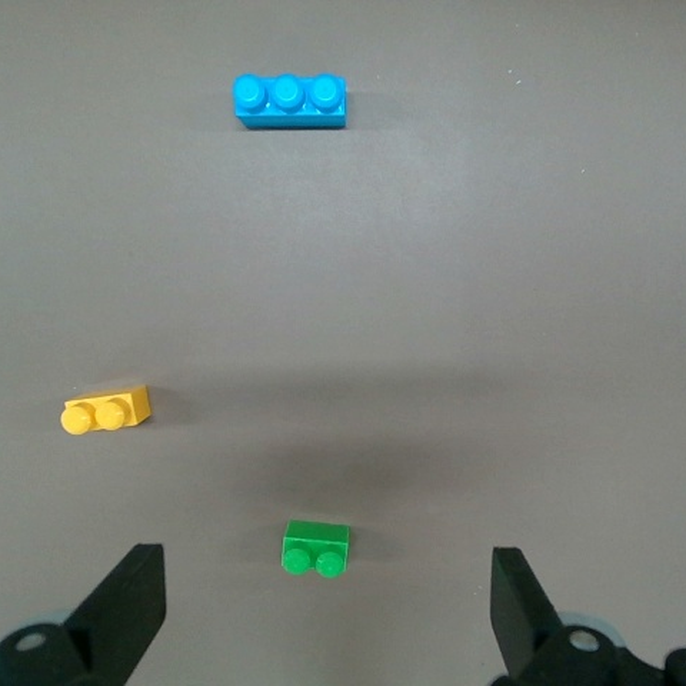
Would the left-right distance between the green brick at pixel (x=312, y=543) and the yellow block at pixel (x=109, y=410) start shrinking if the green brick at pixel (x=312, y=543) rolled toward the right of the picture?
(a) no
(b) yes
(a) no
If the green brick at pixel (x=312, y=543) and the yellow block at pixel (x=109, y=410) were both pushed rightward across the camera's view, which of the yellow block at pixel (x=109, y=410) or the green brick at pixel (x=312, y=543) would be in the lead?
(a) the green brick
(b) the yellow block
(a) the green brick
